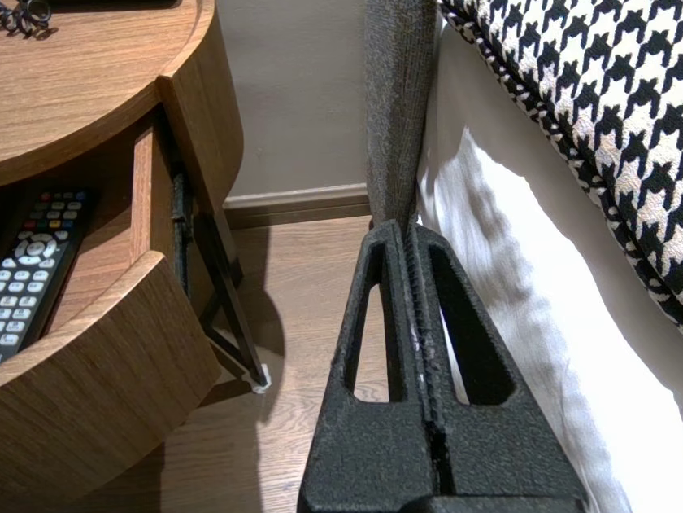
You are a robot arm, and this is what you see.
the wood floor at (312,274) distance to camera: 100.2 centimetres
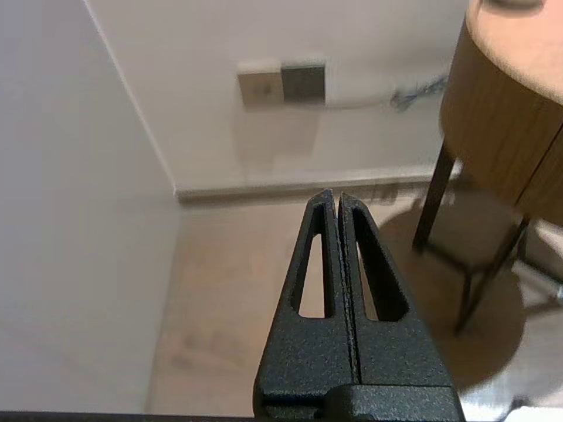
the point at (170,156) distance to camera: 94.1 centimetres
